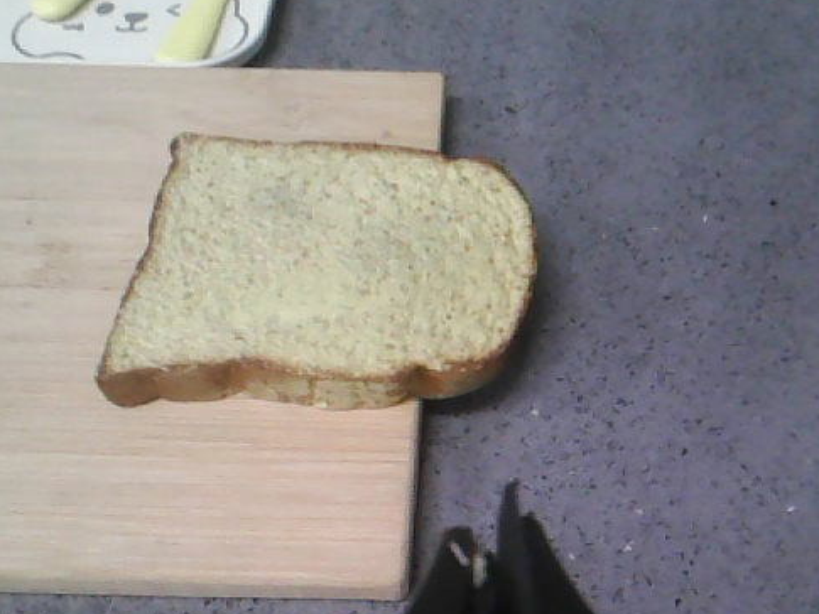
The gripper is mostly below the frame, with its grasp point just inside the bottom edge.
The wooden board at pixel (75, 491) lies ahead of the gripper tips, along the gripper axis, by 136 mm.
In the photo, the wooden board is found to the left of the gripper.
